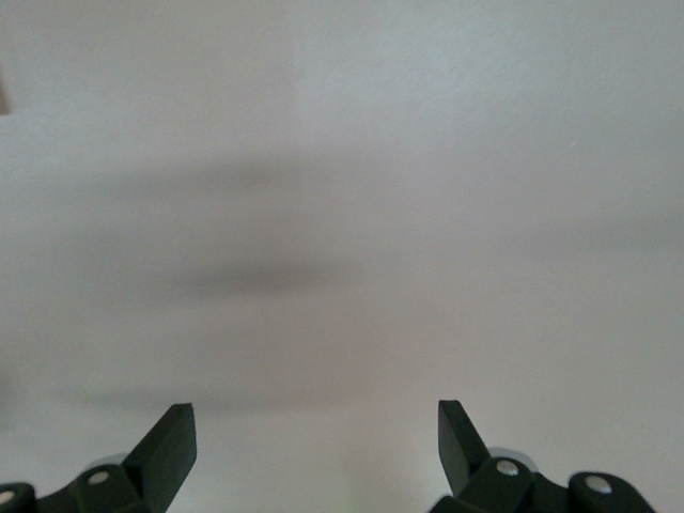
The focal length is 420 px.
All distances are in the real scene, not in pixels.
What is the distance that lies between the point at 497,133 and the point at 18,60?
0.441m

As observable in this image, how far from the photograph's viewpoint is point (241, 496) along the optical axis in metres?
0.536

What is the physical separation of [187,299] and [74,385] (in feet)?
0.598

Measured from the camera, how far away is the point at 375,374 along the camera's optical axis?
18.79 inches

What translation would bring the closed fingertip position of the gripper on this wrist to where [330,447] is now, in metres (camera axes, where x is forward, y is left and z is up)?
(0.347, 0.006, -0.175)

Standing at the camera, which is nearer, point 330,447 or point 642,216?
point 642,216

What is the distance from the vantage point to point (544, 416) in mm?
500

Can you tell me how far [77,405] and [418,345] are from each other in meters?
0.408

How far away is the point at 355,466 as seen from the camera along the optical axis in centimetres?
52.2

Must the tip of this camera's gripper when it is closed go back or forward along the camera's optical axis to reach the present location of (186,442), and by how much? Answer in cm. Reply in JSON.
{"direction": "back", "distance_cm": 2.3}

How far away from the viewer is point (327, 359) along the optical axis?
1.542 feet

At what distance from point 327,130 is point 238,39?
0.110 m

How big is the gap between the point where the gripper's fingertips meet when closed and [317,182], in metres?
0.276

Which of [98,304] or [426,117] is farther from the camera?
[98,304]

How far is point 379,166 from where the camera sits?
0.401m

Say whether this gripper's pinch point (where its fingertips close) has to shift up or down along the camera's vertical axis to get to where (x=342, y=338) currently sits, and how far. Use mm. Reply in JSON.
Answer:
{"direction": "down", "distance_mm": 29}

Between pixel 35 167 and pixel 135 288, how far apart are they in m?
0.148

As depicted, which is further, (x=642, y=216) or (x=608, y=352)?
(x=608, y=352)

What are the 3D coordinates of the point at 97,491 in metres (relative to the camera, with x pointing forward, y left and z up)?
(0.098, 0.059, -0.056)

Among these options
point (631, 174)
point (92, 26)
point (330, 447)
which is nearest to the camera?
point (92, 26)

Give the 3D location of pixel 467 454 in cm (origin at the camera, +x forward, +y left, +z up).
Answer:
(11.4, -3.4, -5.4)

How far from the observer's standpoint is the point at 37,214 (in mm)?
412

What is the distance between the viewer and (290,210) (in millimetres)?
414

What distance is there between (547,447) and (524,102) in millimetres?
416

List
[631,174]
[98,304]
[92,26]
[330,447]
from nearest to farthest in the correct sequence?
[92,26], [631,174], [98,304], [330,447]

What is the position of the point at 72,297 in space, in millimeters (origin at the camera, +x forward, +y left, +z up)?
(442, 294, -43)

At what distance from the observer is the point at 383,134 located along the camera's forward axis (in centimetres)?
39.1
